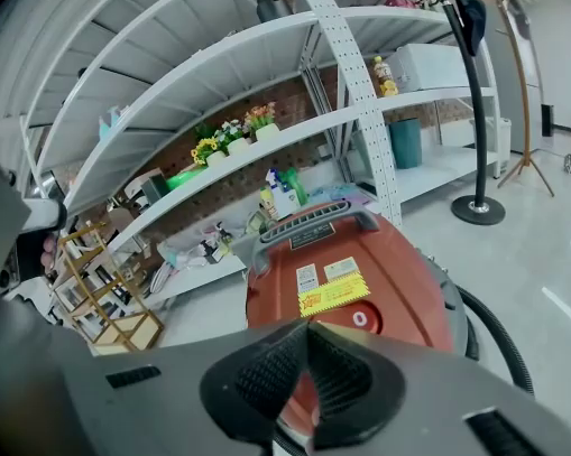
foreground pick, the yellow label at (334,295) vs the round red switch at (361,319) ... the round red switch
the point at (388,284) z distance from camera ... 11.7 centimetres
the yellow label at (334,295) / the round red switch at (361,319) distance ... 3.2 centimetres
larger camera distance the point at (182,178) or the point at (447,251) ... the point at (182,178)
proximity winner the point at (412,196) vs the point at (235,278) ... the point at (412,196)
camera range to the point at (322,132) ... 114.8 centimetres
